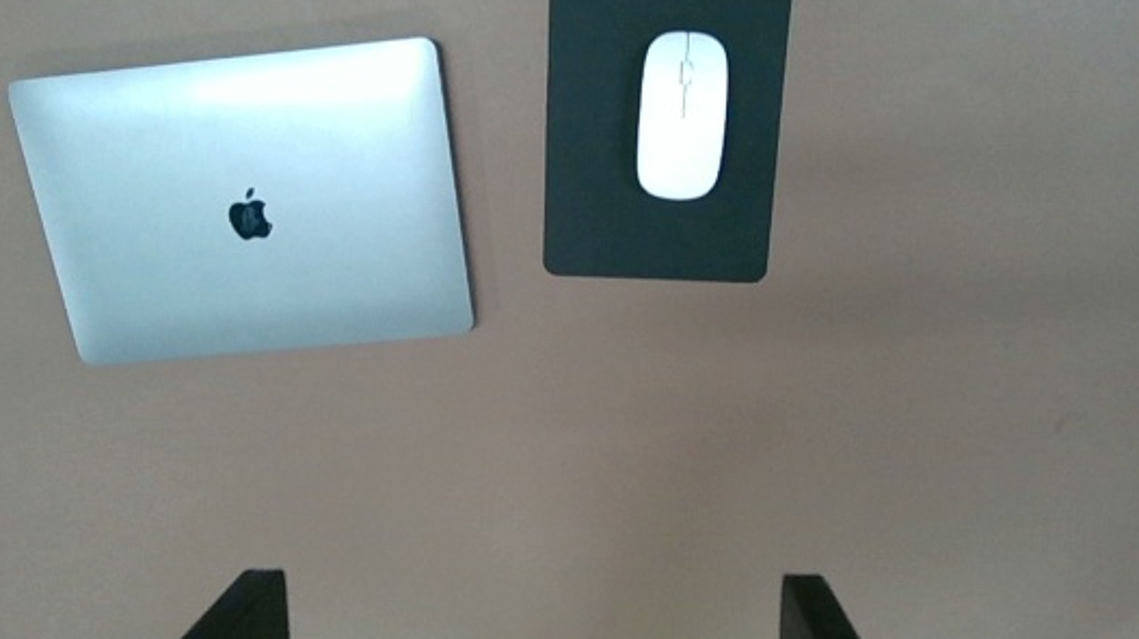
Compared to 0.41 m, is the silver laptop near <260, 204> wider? No.
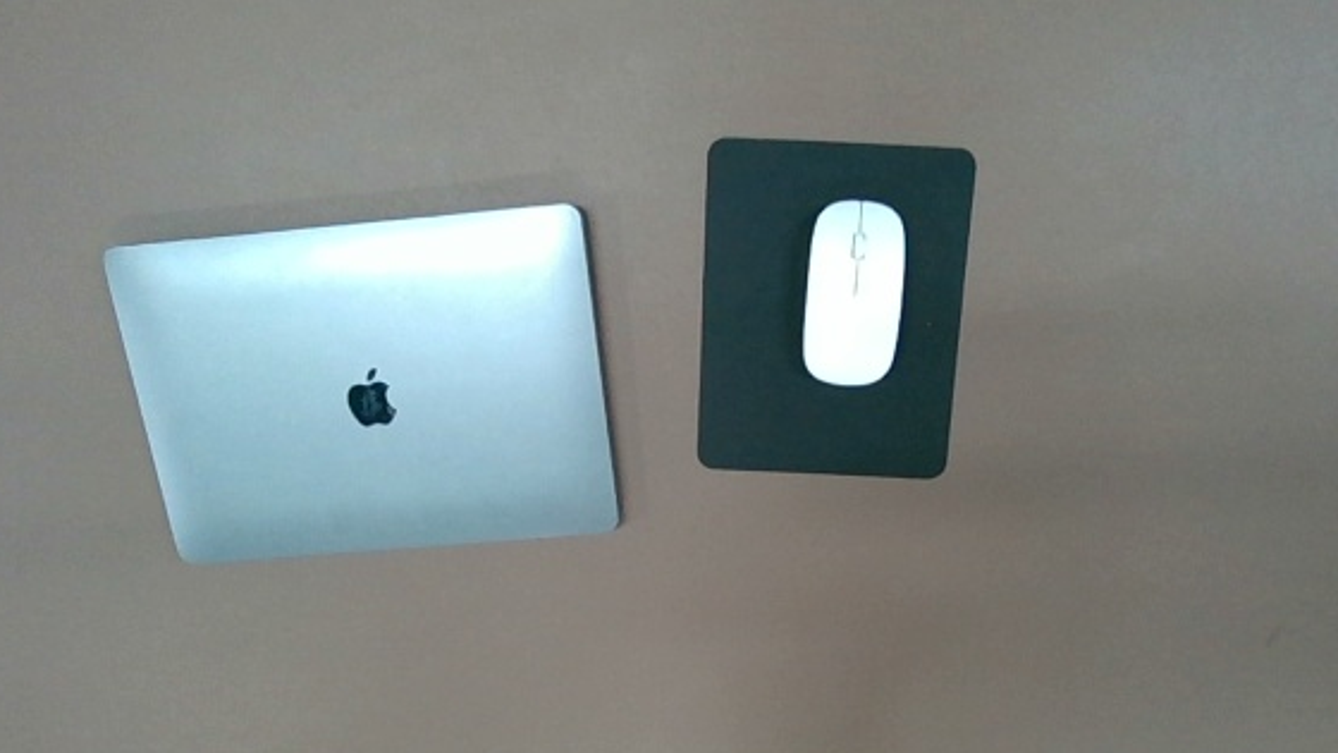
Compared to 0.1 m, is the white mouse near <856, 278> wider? No.
